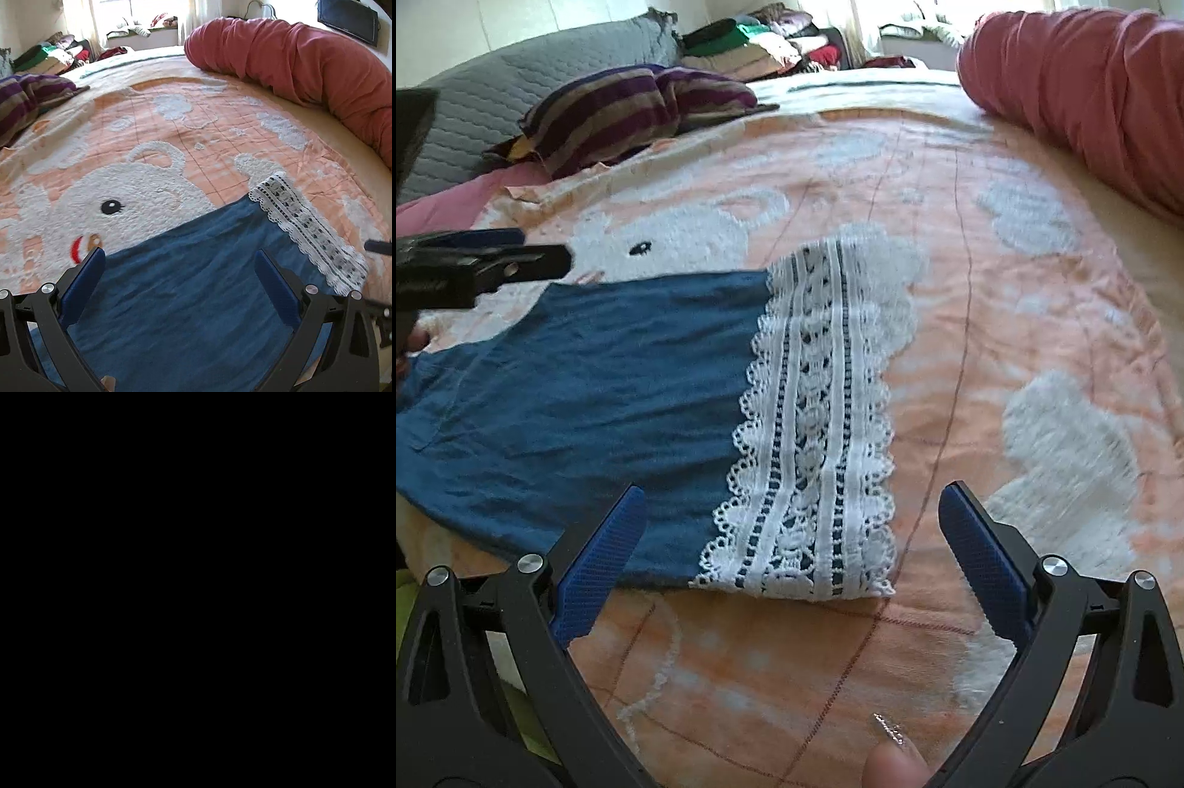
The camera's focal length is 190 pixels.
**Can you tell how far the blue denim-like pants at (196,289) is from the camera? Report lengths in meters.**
It's roughly 0.165 m from the lens.

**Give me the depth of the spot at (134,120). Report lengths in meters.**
Estimated at 0.384 m.

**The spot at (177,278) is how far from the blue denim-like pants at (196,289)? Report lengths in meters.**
Estimated: 0.023 m.

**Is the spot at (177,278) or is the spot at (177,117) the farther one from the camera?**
The spot at (177,117).

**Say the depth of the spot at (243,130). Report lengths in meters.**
About 0.359 m from the camera.

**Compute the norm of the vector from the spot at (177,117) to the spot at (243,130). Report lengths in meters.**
Just about 0.151 m.

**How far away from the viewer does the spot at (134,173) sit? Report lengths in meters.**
0.282 m from the camera.

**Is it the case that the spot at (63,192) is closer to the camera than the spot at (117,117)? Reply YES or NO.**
YES

